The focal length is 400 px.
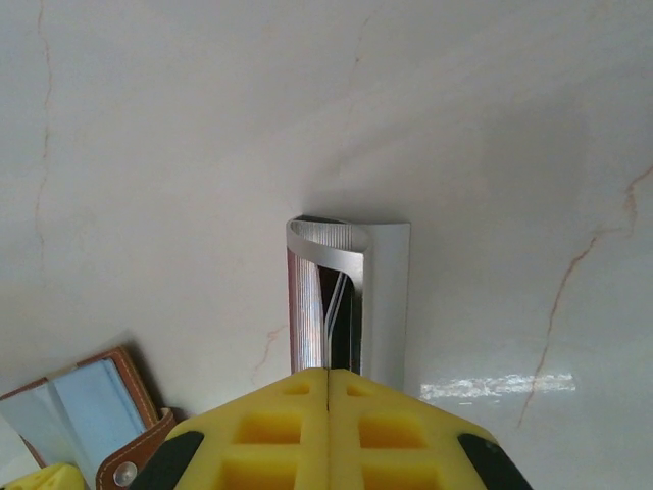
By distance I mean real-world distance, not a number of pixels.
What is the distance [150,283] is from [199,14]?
128 millimetres

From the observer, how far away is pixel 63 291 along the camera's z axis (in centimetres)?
24.2

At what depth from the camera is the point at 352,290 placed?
13.3 cm

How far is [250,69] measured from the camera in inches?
6.10

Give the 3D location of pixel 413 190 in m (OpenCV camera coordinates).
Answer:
(0.031, -0.019, 0.139)

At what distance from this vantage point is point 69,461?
0.268 m

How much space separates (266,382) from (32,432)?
0.216 metres

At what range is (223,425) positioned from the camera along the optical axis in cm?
6.6

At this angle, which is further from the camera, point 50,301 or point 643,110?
point 50,301

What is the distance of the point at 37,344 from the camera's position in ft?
0.886

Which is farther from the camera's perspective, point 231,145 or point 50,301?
point 50,301

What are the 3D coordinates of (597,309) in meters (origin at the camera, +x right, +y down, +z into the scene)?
(0.084, 0.020, 0.123)

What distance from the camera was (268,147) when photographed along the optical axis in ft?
0.522

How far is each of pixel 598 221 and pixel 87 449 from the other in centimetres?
30.3

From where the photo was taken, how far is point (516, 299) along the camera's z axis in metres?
0.132

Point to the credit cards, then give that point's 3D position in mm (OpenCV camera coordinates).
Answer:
(306, 316), at (-7, 26, 145)

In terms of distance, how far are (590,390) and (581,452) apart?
0.024 metres

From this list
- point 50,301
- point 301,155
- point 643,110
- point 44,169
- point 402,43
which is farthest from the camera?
point 50,301
